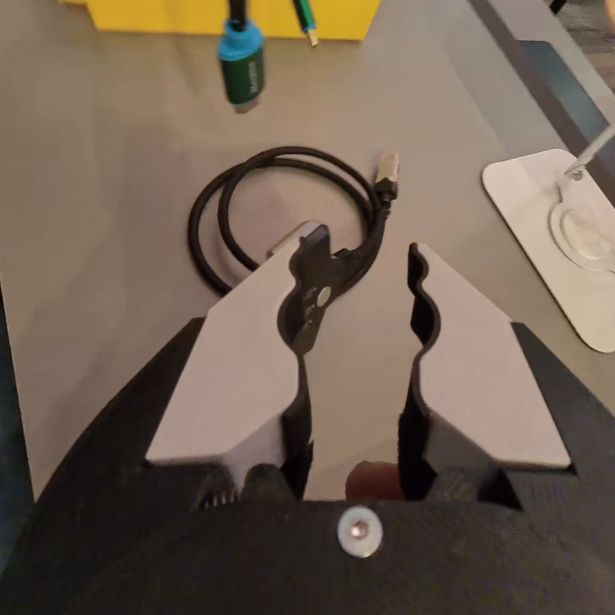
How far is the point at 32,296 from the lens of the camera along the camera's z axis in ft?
0.837

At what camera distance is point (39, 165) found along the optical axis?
0.283m

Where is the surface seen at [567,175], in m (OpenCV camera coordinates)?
(0.296, -0.151, 0.367)

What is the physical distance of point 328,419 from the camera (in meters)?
0.260

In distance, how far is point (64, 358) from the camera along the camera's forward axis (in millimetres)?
247

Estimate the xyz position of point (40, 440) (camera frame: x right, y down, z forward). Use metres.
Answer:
(-0.143, 0.071, 0.232)

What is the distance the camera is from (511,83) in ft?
1.430

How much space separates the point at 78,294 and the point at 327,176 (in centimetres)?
20.6

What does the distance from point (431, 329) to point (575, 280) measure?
345mm

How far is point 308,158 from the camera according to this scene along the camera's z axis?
1.085 feet

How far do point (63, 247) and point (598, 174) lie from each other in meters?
0.566

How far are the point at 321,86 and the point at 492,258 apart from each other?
24.9 cm

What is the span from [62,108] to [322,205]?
0.211 metres

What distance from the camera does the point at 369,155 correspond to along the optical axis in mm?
346

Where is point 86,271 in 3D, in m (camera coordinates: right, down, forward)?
(-0.143, -0.026, 0.265)

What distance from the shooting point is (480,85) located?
419 millimetres

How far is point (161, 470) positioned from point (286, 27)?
43.0 cm

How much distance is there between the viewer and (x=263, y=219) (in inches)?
11.89
